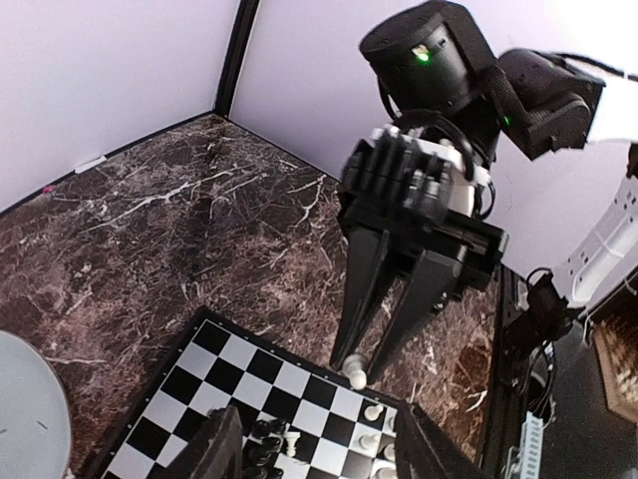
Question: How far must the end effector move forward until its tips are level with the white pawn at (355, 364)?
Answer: Roughly 2.9 inches ahead of the tips.

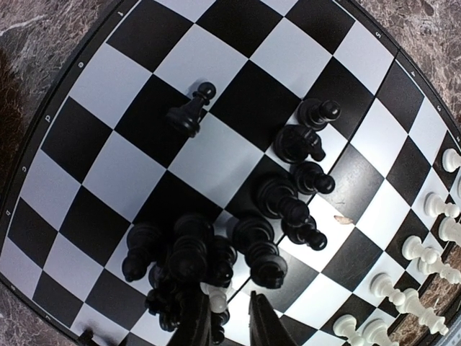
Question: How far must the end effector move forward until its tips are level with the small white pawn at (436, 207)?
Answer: Roughly 1.3 inches ahead of the tips.

